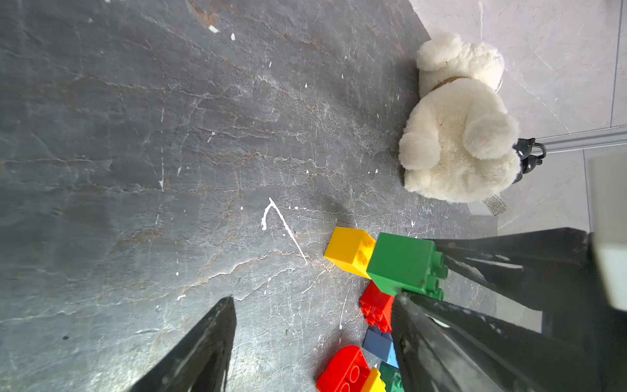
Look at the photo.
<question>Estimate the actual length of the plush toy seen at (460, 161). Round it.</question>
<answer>22 cm</answer>
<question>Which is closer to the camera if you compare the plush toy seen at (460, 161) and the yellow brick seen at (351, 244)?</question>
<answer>the yellow brick</answer>
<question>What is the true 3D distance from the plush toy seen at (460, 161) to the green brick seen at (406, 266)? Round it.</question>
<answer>20 cm</answer>
